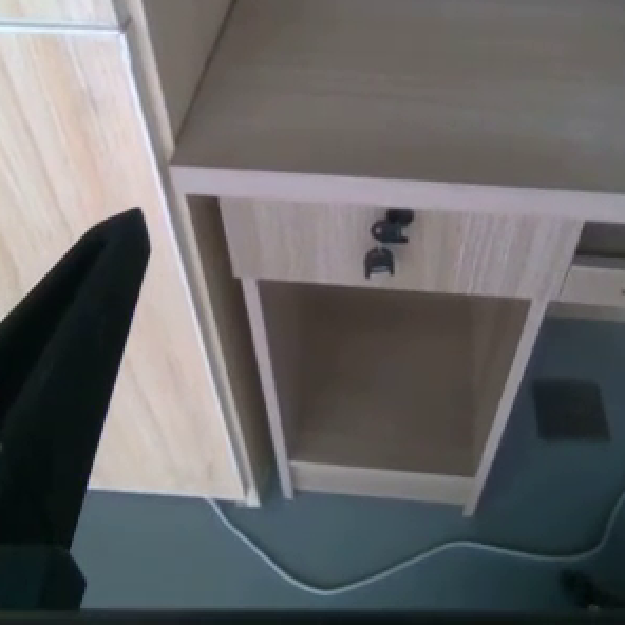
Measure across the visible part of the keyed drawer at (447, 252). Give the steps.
Real span ≈ 28.1 cm
Endpoints: (228, 239), (570, 260)
Apparent span = sqrt((570 - 228)^2 + (260 - 239)^2) = 343 px
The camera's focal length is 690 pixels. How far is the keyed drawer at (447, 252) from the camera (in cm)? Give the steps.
Depth = focal length * real span / apparent span = 690 * 28.1 / 343 = 56.5 cm
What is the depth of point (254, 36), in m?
0.614
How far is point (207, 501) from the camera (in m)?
1.056
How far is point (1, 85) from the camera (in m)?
0.462
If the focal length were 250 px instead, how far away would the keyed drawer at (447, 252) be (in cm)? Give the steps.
Depth = focal length * real span / apparent span = 250 * 28.1 / 343 = 20.5 cm
